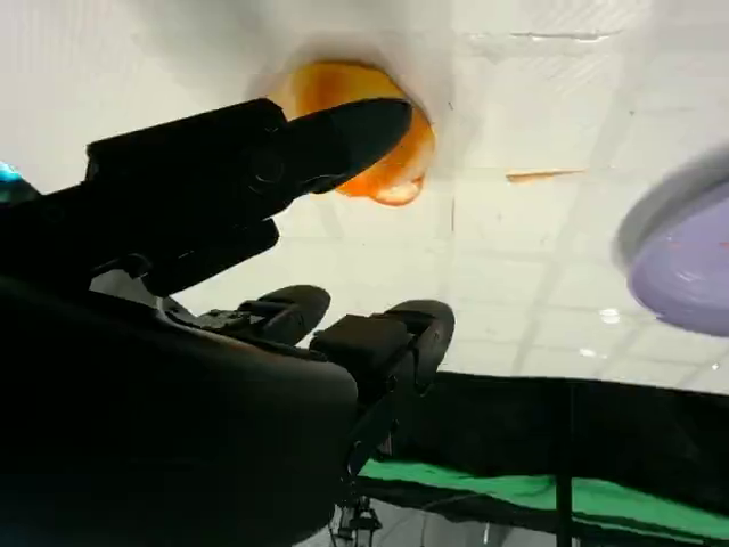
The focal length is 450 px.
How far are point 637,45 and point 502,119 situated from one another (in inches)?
2.68

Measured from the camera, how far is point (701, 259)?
0.317 metres

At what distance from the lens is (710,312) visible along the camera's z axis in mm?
349

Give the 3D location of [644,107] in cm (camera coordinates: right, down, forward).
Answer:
(14.2, -8.4, 22.4)

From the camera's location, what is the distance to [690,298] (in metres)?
0.345

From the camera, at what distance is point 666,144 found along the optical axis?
23.7 cm

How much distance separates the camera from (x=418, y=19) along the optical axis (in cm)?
20.6

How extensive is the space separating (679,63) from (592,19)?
0.048 m

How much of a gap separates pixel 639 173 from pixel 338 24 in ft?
0.620

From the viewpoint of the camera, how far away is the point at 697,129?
0.745 feet

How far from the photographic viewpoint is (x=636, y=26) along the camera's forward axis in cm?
19.2

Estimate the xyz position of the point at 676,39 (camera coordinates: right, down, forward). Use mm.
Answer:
(136, -102, 192)

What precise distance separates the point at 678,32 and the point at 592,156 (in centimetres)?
7.5

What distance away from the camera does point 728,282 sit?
330 mm

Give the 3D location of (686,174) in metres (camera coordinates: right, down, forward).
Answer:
(0.182, -0.055, 0.249)

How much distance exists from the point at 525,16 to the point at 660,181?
13.3 cm

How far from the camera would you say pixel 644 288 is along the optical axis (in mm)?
344

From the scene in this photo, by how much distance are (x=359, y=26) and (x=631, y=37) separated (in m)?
0.123
